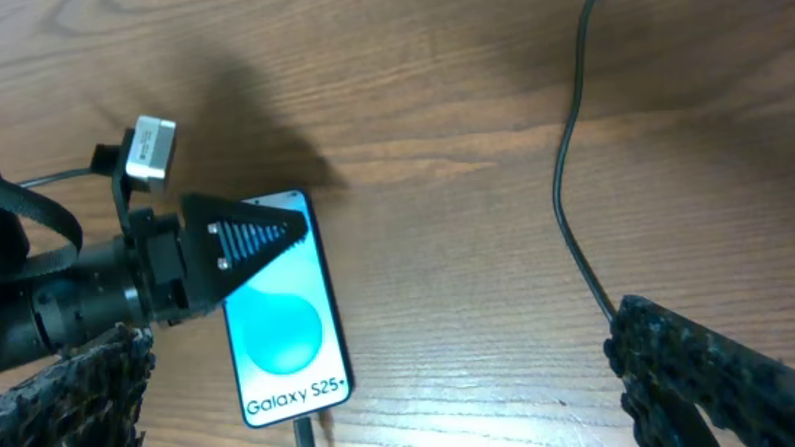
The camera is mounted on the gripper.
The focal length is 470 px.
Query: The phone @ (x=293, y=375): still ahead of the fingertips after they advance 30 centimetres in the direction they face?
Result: No.
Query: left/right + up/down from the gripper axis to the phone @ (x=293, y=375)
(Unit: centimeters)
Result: Left by 4.8 centimetres, then down by 19.7 centimetres.
